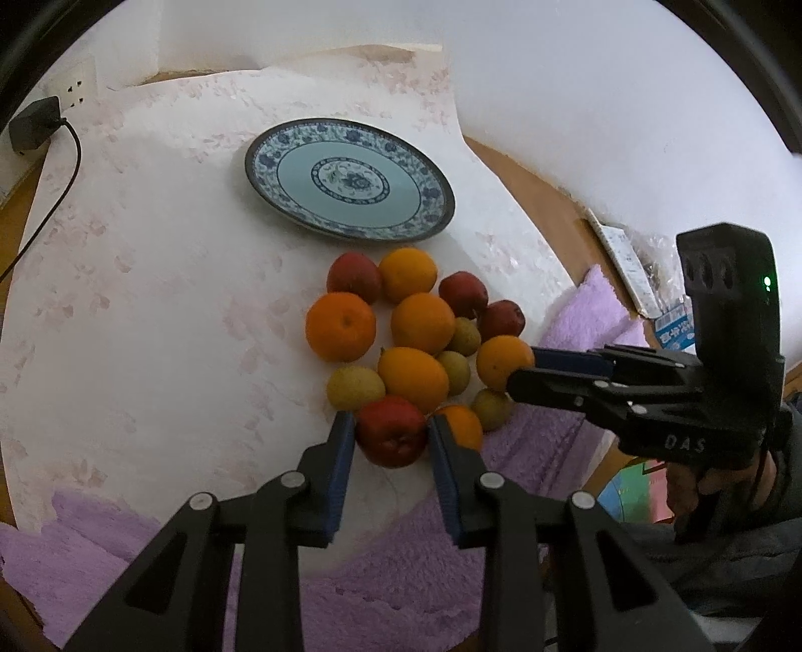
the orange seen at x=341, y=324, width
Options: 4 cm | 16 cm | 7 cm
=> 4 cm
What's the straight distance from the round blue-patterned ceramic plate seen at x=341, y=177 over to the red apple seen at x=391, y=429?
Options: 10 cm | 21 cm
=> 21 cm
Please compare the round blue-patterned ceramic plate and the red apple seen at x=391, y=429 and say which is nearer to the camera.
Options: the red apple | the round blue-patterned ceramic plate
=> the red apple
